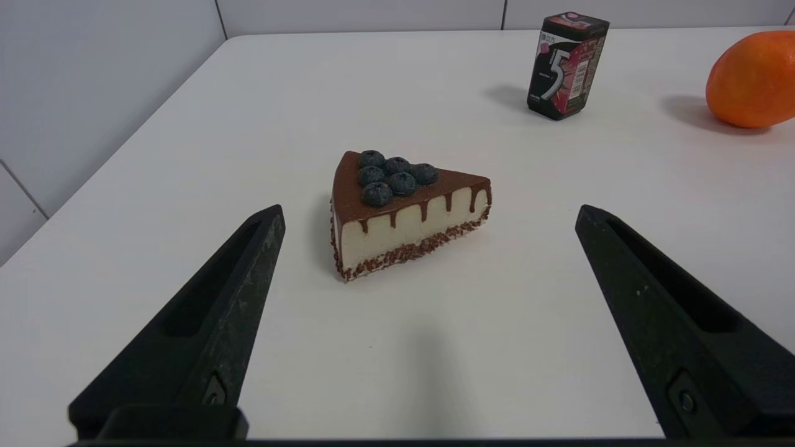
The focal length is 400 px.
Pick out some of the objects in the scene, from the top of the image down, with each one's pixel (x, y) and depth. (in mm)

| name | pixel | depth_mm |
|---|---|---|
| black gum box | [569, 48] | 316 |
| orange fruit | [752, 84] | 312 |
| chocolate blueberry cake slice | [386, 213] | 211 |

